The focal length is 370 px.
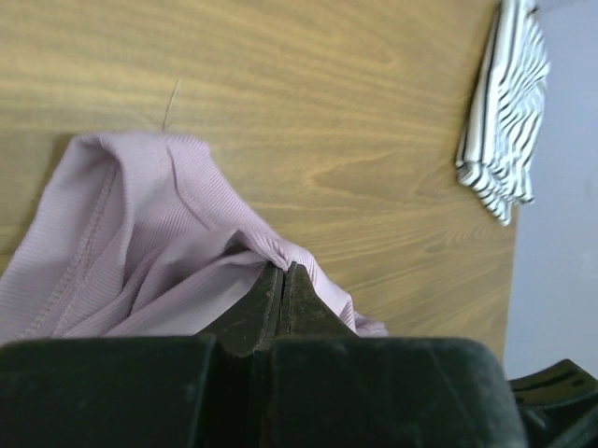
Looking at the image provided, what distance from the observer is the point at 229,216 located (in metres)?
0.180

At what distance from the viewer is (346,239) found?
0.274 m

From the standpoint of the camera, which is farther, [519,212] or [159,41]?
[519,212]

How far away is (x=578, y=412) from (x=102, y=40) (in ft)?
0.959

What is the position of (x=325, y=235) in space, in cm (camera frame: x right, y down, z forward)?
(1.7, 0.4, 25.9)

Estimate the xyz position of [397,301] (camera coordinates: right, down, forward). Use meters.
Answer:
(0.088, 0.066, 0.337)

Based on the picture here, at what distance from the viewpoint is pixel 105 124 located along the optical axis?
0.507 feet

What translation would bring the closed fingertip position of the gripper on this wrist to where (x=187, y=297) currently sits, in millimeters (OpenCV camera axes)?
(-43, 13, 7)

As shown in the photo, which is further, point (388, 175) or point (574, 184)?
point (574, 184)

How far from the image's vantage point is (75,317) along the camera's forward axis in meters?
0.146

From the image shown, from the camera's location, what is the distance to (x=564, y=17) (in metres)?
0.520

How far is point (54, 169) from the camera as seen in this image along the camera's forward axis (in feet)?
0.473

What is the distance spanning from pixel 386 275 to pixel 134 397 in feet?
0.990

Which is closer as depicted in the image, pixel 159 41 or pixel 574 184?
pixel 159 41

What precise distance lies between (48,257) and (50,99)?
0.202 feet

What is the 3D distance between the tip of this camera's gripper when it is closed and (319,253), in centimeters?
10.8

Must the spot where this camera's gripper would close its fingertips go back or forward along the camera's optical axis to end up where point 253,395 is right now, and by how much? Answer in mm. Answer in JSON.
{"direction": "back", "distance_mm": 97}

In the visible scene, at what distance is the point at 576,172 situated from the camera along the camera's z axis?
52.2cm

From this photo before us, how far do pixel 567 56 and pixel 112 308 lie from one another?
2.146ft

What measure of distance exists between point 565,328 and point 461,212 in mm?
313

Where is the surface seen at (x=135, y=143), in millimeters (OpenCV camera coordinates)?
(-70, -36, 154)

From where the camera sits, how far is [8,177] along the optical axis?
5.30 inches

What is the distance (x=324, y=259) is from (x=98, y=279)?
150mm

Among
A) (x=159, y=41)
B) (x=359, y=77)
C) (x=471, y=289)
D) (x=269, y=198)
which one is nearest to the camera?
(x=159, y=41)

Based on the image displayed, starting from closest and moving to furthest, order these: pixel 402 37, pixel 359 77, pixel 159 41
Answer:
pixel 159 41, pixel 359 77, pixel 402 37

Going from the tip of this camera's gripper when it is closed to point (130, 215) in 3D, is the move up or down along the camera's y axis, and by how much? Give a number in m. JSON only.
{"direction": "up", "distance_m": 0.022}

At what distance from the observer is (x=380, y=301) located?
0.317 metres
